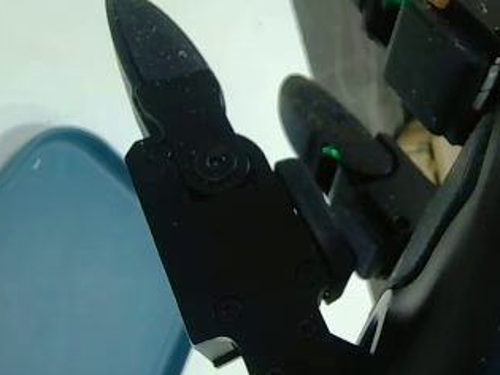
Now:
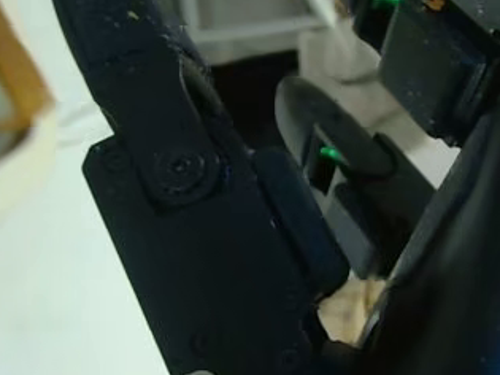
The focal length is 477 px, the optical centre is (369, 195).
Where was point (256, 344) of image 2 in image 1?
on the gripper
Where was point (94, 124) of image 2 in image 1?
out of view
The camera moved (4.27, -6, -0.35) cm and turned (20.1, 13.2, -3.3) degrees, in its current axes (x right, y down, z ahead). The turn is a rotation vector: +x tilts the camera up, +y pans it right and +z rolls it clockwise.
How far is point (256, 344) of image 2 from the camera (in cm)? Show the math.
In image 1: it moves with the camera, so can't triangulate
Depth ≈ 6.8 cm
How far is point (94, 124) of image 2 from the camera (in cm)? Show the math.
In image 1: out of view, so can't triangulate
Depth ≈ 46.5 cm
